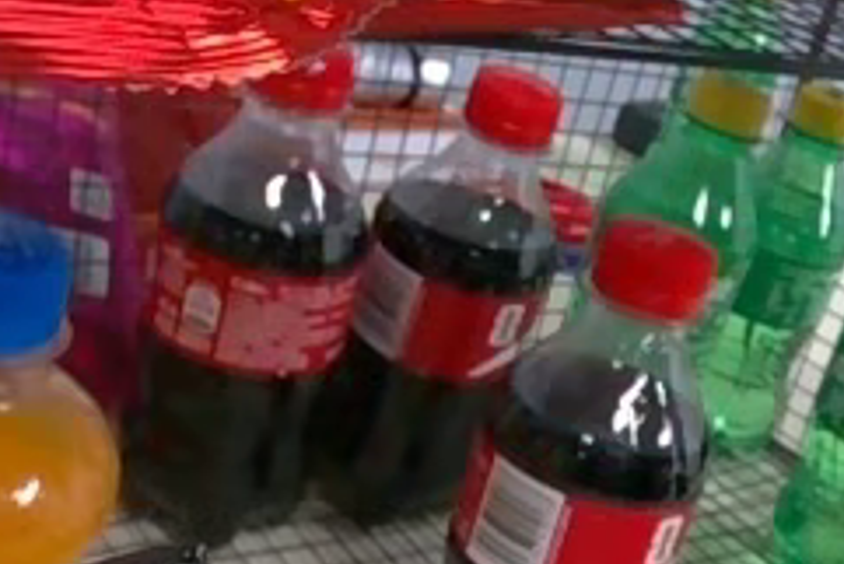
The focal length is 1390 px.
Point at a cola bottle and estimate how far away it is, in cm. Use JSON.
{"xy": [460, 267], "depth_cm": 40.6}
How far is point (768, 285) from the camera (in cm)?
52.4
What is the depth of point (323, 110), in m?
0.367
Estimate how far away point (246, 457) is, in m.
0.400
